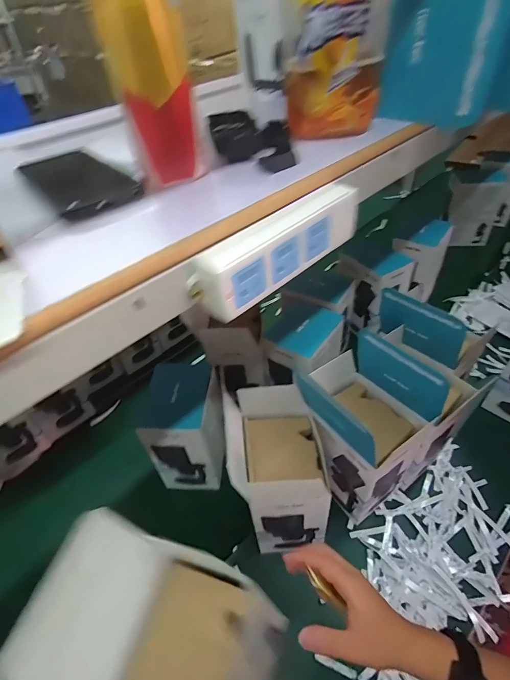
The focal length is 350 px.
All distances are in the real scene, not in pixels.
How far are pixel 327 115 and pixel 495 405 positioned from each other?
0.73 m

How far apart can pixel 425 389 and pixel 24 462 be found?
0.87m

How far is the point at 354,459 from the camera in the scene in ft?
1.78

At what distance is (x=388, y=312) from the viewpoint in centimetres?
63.4

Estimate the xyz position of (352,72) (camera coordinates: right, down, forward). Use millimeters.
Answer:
(93, -254, 336)

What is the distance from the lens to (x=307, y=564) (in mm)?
403

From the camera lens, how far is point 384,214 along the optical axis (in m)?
1.41

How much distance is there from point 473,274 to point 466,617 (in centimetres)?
99.5

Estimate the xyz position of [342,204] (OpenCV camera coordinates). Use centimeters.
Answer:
(8.0, -12.3, 32.2)

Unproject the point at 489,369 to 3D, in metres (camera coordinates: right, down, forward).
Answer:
(0.583, 0.073, 0.879)

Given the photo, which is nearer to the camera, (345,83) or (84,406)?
(345,83)

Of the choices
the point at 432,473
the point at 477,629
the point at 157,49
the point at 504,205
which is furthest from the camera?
the point at 504,205

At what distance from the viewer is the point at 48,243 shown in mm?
282

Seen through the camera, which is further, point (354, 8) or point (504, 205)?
point (504, 205)

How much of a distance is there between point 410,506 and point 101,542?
55.8cm

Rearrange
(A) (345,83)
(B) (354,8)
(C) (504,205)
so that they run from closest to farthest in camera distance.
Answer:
(B) (354,8) < (A) (345,83) < (C) (504,205)

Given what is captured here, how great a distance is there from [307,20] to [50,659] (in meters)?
0.63

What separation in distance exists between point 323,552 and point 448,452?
1.547ft

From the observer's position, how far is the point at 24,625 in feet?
1.08

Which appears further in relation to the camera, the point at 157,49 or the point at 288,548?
the point at 288,548

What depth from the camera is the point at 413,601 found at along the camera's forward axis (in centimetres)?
56.8

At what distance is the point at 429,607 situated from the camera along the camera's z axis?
1.836ft

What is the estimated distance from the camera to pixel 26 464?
82.6cm
